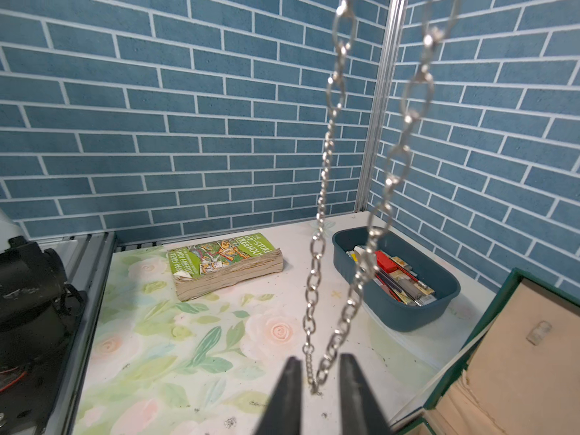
Relative to the jaws and in their own frame, the box near (559,370) is 20.8 cm right, 10.8 cm down and 7.4 cm forward.
